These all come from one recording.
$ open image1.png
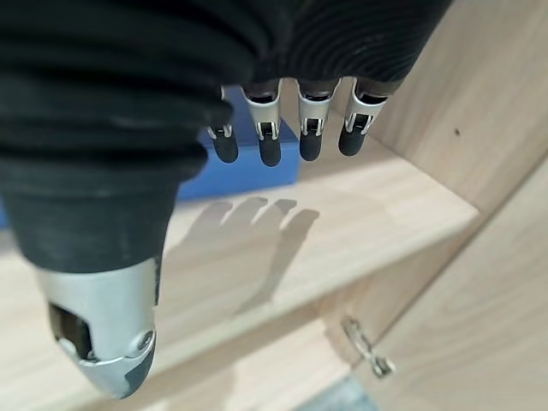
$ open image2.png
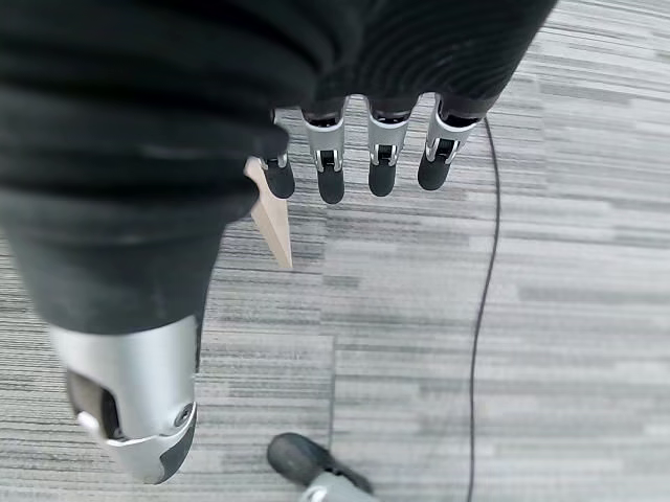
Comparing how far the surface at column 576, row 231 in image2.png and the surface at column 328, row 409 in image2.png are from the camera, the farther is the surface at column 576, row 231 in image2.png.
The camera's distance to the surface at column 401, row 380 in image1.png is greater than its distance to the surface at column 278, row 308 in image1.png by 22.2 centimeters.
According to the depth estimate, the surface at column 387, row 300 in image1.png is 34.1 centimeters from the camera.
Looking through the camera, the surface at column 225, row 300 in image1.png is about 14.5 centimeters away.
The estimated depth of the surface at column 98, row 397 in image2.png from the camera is 6.9 centimeters.
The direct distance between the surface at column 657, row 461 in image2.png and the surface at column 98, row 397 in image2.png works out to 87.4 centimeters.
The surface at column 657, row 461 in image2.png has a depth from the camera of 56.7 centimeters.
